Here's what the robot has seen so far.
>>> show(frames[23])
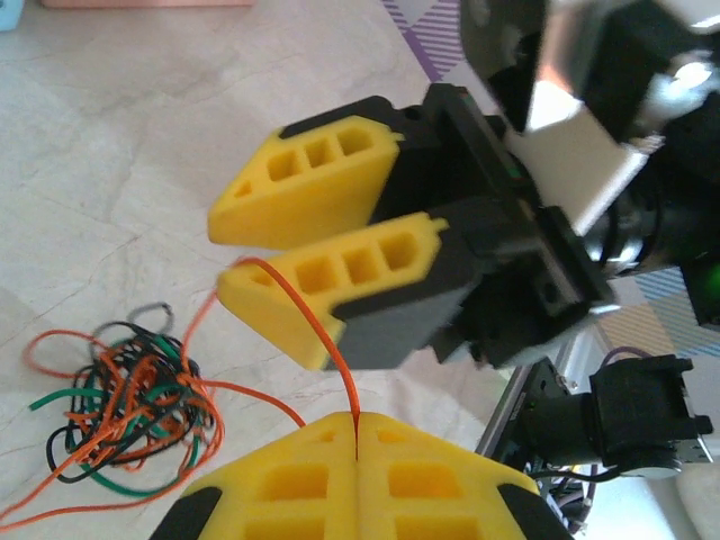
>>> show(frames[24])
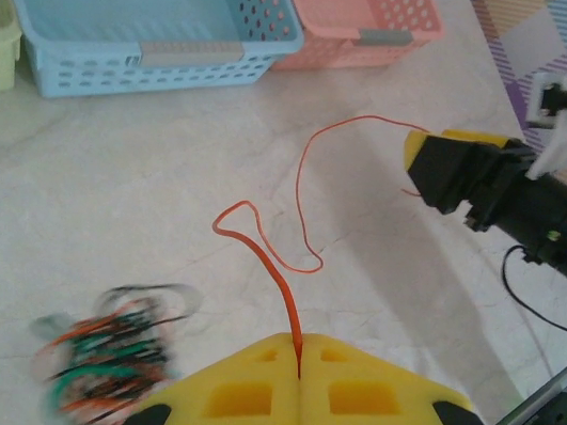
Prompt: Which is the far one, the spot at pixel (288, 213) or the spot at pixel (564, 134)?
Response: The spot at pixel (288, 213)

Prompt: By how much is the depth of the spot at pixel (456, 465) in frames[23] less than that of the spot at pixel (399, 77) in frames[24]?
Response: 46.8 cm

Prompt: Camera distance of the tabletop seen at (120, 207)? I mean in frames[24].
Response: 32.9 cm

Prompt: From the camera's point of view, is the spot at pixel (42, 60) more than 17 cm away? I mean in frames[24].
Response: Yes

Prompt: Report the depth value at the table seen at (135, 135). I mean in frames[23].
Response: 27.6 cm

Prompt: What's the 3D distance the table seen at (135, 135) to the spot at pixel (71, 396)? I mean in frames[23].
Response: 16.1 cm

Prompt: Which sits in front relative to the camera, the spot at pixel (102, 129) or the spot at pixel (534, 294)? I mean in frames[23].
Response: The spot at pixel (534, 294)

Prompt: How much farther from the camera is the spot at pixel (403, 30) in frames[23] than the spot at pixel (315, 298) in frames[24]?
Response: 27.5 cm

